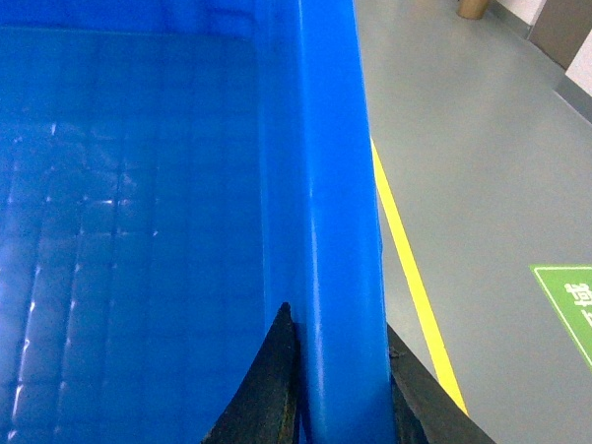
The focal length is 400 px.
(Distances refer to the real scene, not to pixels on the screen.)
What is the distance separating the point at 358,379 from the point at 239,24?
262mm

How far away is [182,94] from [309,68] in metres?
0.20

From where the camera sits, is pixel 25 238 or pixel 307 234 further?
pixel 25 238

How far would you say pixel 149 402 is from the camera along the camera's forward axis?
0.20 m

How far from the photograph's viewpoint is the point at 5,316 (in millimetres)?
213

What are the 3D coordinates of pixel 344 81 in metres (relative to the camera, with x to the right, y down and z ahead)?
(0.011, -0.032, 0.089)

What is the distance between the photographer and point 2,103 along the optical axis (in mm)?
250

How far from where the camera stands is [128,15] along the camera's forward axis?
261 mm

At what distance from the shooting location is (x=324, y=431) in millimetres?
69

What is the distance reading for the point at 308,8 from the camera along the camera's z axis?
0.312 feet

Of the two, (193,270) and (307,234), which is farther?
(193,270)

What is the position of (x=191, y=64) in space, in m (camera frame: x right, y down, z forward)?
(-0.071, -0.107, 0.268)

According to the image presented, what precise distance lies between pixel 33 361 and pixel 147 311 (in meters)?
0.06

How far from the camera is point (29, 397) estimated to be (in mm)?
201

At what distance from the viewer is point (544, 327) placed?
124.6cm

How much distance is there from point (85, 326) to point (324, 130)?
0.19 metres

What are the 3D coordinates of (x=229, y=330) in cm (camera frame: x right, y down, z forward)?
(-3.7, 6.1, 22.0)

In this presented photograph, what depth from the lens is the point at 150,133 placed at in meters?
0.25

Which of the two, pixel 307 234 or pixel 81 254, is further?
pixel 81 254

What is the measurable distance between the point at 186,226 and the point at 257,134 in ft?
0.25

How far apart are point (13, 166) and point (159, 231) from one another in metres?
0.10
